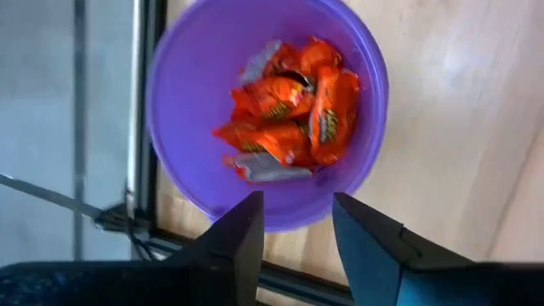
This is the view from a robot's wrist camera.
Distance from the claw tips to the candy wrappers at pixel (x=289, y=119) is estimated at 4.6 inches.
